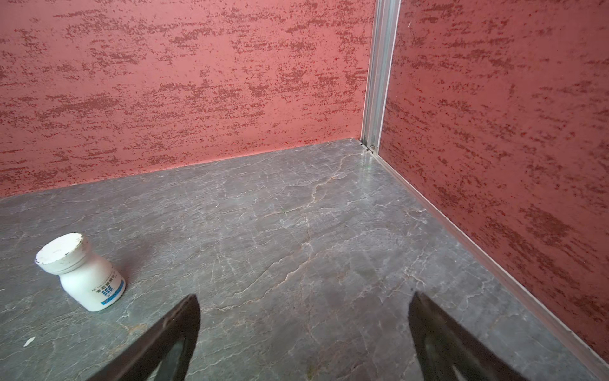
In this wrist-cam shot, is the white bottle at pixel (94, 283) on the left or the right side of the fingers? My answer: left.
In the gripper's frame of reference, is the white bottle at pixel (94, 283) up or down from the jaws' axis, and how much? You'd move 3.2in down.
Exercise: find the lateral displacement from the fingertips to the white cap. It comes to 7.8in left.
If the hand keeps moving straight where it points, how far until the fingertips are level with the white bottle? Looks like 3.2in.
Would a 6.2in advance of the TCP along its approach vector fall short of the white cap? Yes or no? No.
